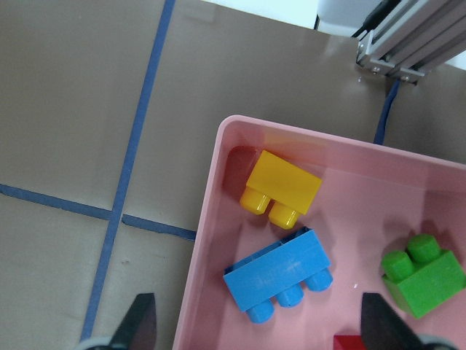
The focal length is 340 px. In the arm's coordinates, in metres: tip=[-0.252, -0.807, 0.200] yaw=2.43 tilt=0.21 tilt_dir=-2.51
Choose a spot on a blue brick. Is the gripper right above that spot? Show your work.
Blue brick: at (274, 271)
Where the gripper would land: (240, 248)
Gap right in the image ≈ 0.028 m
Gap up in the image ≈ -0.018 m
Image right, in the arm's axes = (cos(yaw), sin(yaw)) = (cos(2.43), sin(2.43)) = (-0.757, 0.653)
Image up, in the arm's axes = (-sin(yaw), cos(yaw)) = (-0.653, -0.757)
Move = gap right × image right + gap up × image up = 0.028 × (-0.757, 0.653) + (-0.018) × (-0.653, -0.757) = (-0.009, 0.032) m
New position = tip + move = (-0.252, -0.807) + (-0.009, 0.032) = (-0.261, -0.775) m
Length of the move = √((-0.009)² + 0.032²) = 0.033 m
Lined up (within 0.02 m)? 0.033 ≥ 0.02, so no
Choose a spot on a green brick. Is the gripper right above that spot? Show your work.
Green brick: at (423, 277)
Where the gripper would land: (240, 248)
Gap right in the image ≈ 0.170 m
Gap up in the image ≈ -0.027 m
Image right, in the arm's axes = (cos(yaw), sin(yaw)) = (cos(2.43), sin(2.43)) = (-0.757, 0.653)
Image up, in the arm's axes = (-sin(yaw), cos(yaw)) = (-0.653, -0.757)
Move = gap right × image right + gap up × image up = 0.170 × (-0.757, 0.653) + (-0.027) × (-0.653, -0.757) = (-0.111, 0.131) m
New position = tip + move = (-0.252, -0.807) + (-0.111, 0.131) = (-0.363, -0.676) m
Length of the move = √((-0.111)² + 0.131²) = 0.172 m
Lined up (within 0.02 m)? 0.172 ≥ 0.02, so no
